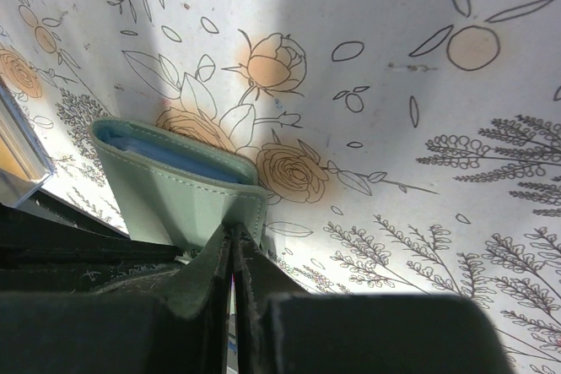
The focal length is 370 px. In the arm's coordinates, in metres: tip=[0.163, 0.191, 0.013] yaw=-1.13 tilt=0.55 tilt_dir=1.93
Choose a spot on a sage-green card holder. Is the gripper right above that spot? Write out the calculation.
Sage-green card holder: at (187, 189)
Where the gripper would land: (246, 211)
Offset right in the picture ≈ -0.017 m
Offset up in the picture ≈ 0.018 m
Picture right, in the arm's axes = (cos(yaw), sin(yaw)) = (cos(-1.13), sin(-1.13)) = (0.427, -0.904)
Picture up, in the arm's axes = (-sin(yaw), cos(yaw)) = (0.904, 0.427)
Move = offset right × picture right + offset up × picture up = -0.017 × (0.427, -0.904) + 0.018 × (0.904, 0.427) = (0.009, 0.023) m
Target = tip + move = (0.163, 0.191) + (0.009, 0.023) = (0.172, 0.214) m
Length of the move = √(0.009² + 0.023²) = 0.025 m
Lined up (within 0.02 m)? 0.025 ≥ 0.02, so no
